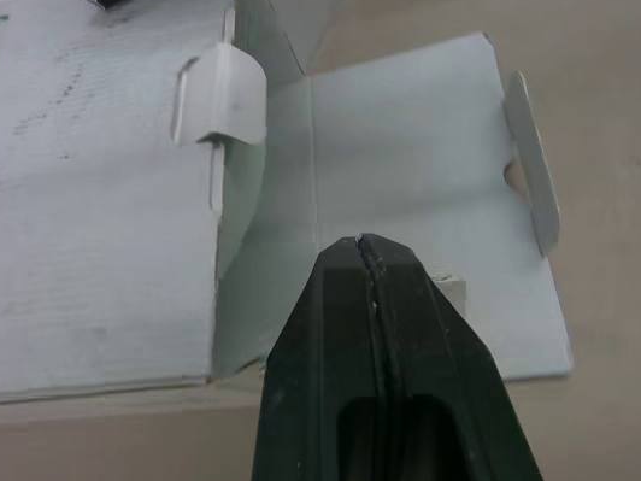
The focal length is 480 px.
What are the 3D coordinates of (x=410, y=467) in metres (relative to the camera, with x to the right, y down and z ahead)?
(0.012, 0.030, 0.063)

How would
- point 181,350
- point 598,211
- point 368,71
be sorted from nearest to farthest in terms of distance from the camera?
point 181,350
point 598,211
point 368,71

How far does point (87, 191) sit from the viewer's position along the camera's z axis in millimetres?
115

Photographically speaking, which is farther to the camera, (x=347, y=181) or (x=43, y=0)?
(x=347, y=181)

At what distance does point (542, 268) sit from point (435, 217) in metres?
0.043

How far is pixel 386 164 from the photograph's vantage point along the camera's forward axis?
7.84 inches

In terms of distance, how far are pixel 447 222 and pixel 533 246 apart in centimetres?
3.2

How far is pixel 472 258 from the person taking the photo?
0.567 ft

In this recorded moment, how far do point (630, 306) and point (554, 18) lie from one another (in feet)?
0.424

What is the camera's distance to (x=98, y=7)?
14.4 cm

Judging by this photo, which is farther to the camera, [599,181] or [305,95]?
[305,95]

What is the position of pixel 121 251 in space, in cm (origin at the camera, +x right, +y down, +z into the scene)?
(-4.4, 0.2, 10.6)

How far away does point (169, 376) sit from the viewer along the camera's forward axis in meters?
0.092

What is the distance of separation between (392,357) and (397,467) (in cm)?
1.5

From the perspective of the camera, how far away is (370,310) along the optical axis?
0.070 meters

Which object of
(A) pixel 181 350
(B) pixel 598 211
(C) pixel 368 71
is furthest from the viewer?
(C) pixel 368 71

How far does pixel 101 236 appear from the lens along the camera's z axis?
0.356 feet

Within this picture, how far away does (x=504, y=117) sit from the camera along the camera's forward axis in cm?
19.1

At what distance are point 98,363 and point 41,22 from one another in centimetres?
11.5

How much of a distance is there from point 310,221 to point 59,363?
117 millimetres

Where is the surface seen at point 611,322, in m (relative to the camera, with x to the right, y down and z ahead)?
(0.095, 0.027, 0.151)

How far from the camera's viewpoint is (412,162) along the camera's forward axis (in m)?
0.196

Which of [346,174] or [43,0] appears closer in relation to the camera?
[43,0]
